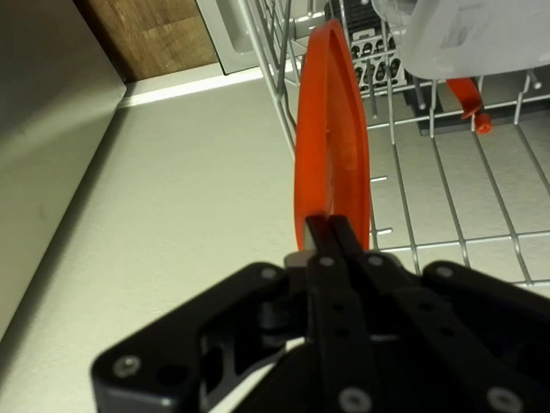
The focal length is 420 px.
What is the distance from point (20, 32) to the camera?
2.242 feet

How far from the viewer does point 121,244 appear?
68.4 cm

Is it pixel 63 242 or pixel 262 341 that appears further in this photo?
pixel 63 242

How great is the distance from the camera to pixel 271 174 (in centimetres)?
67.8

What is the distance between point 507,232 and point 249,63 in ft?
1.94

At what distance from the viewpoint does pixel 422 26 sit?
10.01 inches

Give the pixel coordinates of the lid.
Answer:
(332, 135)

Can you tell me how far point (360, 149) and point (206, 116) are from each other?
626 mm

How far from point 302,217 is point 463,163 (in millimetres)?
325

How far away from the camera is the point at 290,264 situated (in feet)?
0.46

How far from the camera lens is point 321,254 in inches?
5.22

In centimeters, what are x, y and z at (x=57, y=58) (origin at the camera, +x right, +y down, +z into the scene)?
(-40.9, -27.7, 77.0)

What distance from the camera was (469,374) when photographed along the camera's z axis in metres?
0.08

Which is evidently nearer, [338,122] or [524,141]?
[338,122]

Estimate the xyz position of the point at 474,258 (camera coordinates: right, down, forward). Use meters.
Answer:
(0.173, 0.046, 0.376)

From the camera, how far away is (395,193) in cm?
43.2

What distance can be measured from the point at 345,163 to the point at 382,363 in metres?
0.18

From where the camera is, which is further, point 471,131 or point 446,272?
point 471,131
